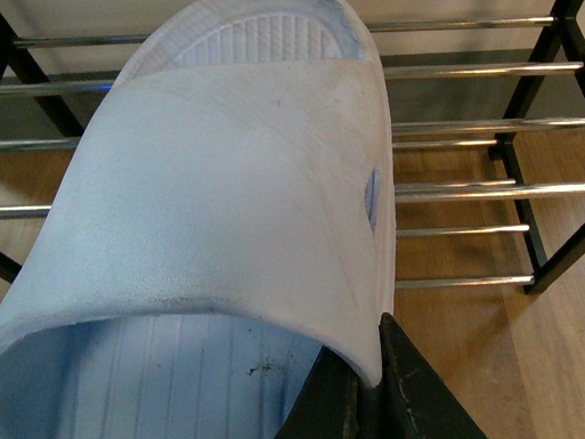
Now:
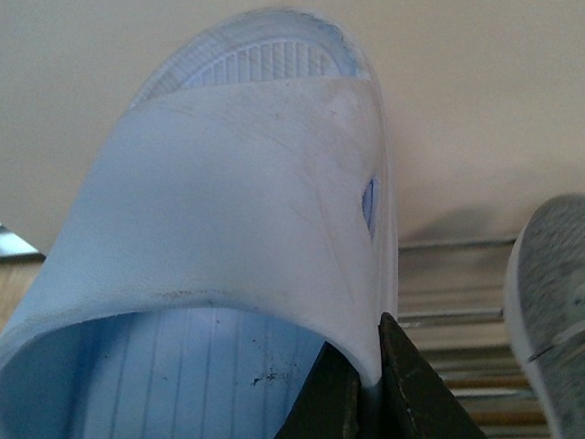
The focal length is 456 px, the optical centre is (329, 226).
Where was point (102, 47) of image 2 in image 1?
out of view
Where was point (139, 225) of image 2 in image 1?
moved
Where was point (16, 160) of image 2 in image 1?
out of view
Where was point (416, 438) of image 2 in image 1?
on the gripper
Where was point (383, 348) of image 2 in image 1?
on the gripper
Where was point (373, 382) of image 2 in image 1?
on the gripper
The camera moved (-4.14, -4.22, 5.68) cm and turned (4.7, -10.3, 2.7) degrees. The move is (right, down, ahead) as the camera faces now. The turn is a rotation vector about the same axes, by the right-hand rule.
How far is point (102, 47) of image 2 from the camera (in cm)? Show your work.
Same point in image 1: out of view, so can't triangulate
Estimated depth ≈ 26.2 cm
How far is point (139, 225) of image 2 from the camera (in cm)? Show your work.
Same point in image 1: it moved, so can't triangulate
Estimated depth ≈ 8.1 cm
